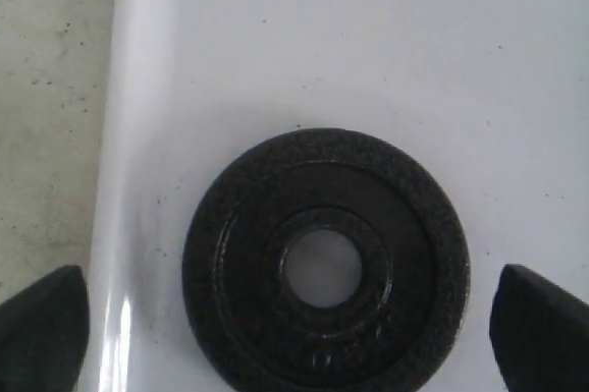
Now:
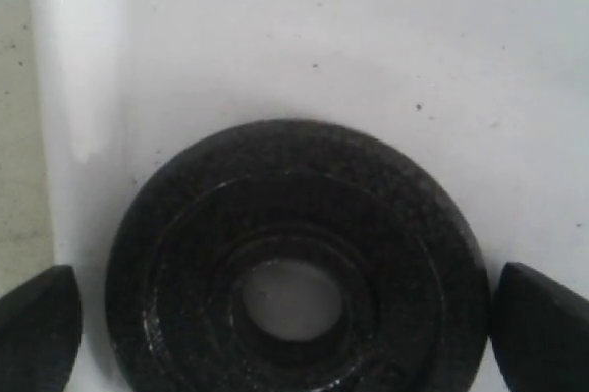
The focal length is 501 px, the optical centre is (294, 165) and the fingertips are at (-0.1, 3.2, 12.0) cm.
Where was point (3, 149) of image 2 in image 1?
[57, 173]
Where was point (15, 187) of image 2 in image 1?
[61, 204]
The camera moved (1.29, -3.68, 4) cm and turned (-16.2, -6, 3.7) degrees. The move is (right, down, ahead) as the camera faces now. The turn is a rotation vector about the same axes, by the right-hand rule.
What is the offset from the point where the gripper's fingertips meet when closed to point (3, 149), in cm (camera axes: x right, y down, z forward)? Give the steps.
In image 1: (57, 173)
Lens distortion: small
With the camera's turn undone = (57, 173) rotated by (16.2, 6, -3.7) degrees = (109, 45)
Parallax in x = 109 - 3 = 106 px
Pixels from centre = 109 - 294 = -185 px
Depth = (focal length * move right - pixels from centre * move ahead) / parallax = (501 * 1.29 - (-185) * 4) / 106 = (646.29 - (-740)) / 106 = 1386.29 / 106 = 13.1 cm
Right of the camera = (x - centre x) * depth / focal length = (3 - 294) * 13.1 / 501 = -7.6 cm
Down from the camera = (y - centre y) * depth / focal length = (149 - 165) * 13.1 / 501 = -0.4 cm
Offset = (right, down, depth) - fingertips = (-7.6, -0.4, 13.1) - (-0.1, 3.2, 12.0) = (-7.5, -3.6, 1.1) cm
Between the fingers? no
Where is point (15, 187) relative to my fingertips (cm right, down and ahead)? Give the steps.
In image 1: (61, 204)
Lens distortion: small
With the camera's turn undone = (61, 204) rotated by (16.2, 6, -3.7) degrees = (118, 75)
Parallax in y = 75 - 187 = -112 px
Pixels from centre = 75 - 165 = -90 px
Depth = (focal length * move down - pixels from centre * move ahead) / parallax = (501 * (-3.68) - (-90) * 4) / (-112) = (-1843.68 - (-360)) / (-112) = -1483.68 / (-112) = 13.2 cm
Right of the camera = (x - centre x) * depth / focal length = (15 - 294) * 13.2 / 501 = -7.4 cm
Down from the camera = (y - centre y) * depth / focal length = (187 - 165) * 13.2 / 501 = 0.6 cm
Offset = (right, down, depth) - fingertips = (-7.4, 0.6, 13.2) - (-0.1, 3.2, 12.0) = (-7.3, -2.6, 1.2) cm
Between the fingers? no
